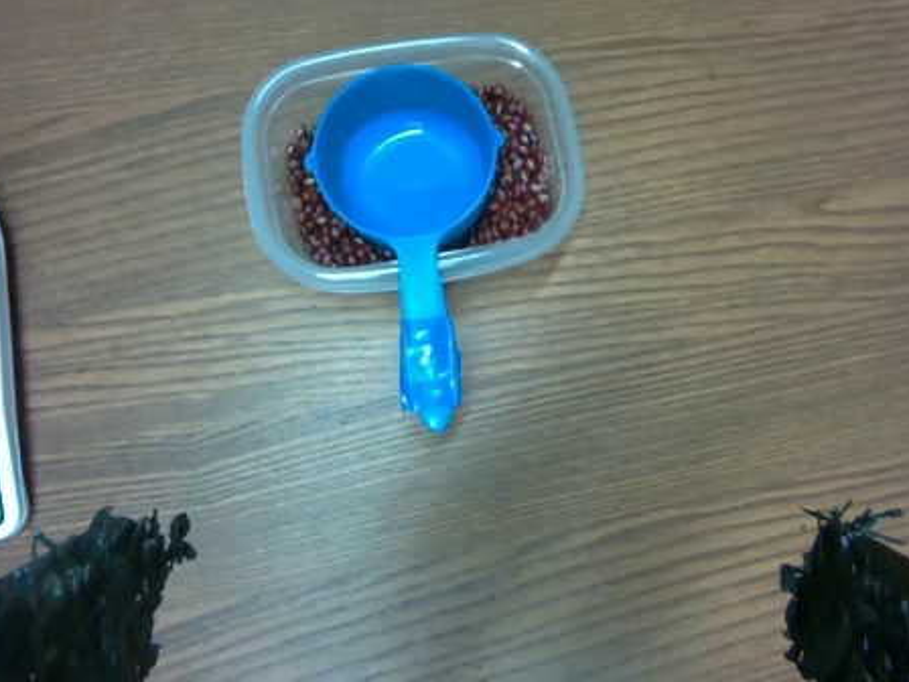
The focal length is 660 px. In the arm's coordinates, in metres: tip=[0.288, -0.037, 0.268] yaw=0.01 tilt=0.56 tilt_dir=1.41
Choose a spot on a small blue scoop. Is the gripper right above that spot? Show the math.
Small blue scoop: pixel (402, 161)
Where the gripper would land: (437, 437)
Gap right in the image ≈ -0.023 m
Gap up in the image ≈ 0.149 m
Image right, in the arm's axes = (cos(yaw), sin(yaw)) = (cos(0.01), sin(0.01)) = (1.000, 0.010)
Image up, in the arm's axes = (-sin(yaw), cos(yaw)) = (-0.010, 1.000)
Move = gap right × image right + gap up × image up = -0.023 × (1.000, 0.010) + 0.149 × (-0.010, 1.000) = (-0.024, 0.149) m
Target = tip + move = (0.288, -0.037) + (-0.024, 0.149) = (0.264, 0.112) m
Length of the move = √((-0.024)² + 0.149²) = 0.151 m
Lined up (within 0.02 m)? 0.151 ≥ 0.02, so no
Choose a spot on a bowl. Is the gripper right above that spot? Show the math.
Bowl: pixel (487, 59)
Where the gripper would land: (437, 437)
Gap right in the image ≈ 0.021 m
Gap up in the image ≈ 0.194 m
Image right, in the arm's axes = (cos(yaw), sin(yaw)) = (cos(0.01), sin(0.01)) = (1.000, 0.010)
Image up, in the arm's axes = (-sin(yaw), cos(yaw)) = (-0.010, 1.000)
Move = gap right × image right + gap up × image up = 0.021 × (1.000, 0.010) + 0.194 × (-0.010, 1.000) = (0.019, 0.194) m
Target = tip + move = (0.288, -0.037) + (0.019, 0.194) = (0.307, 0.157) m
Length of the move = √(0.019² + 0.194²) = 0.195 m
Lined up (within 0.02 m)? 0.195 ≥ 0.02, so no
